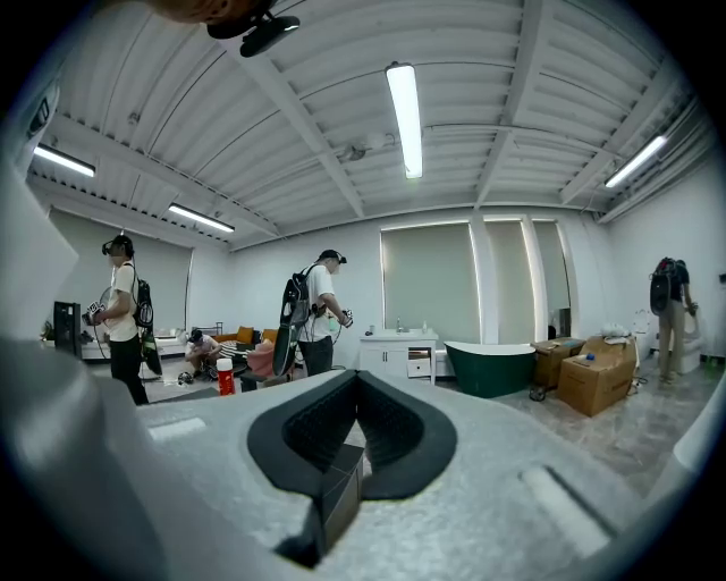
Q: What's the camera's distance to the surface at column 371, row 267? [metres] Digits only.
A: 2.94
Q: the camera and the surface at column 309, row 191 less than 4 m apart? Answer yes or no.
A: Yes.
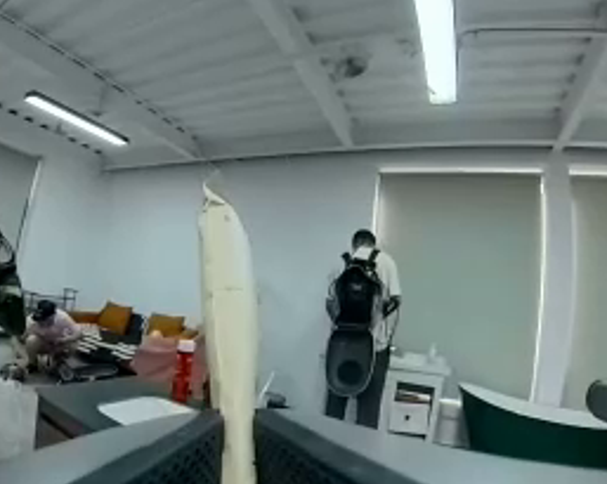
Q: What's the camera's distance to the surface at column 449, row 386? [metres] Digits only.
A: 3.10
Q: the camera and the surface at column 265, row 296 less than 8 m apart? Answer yes or no.
A: Yes.
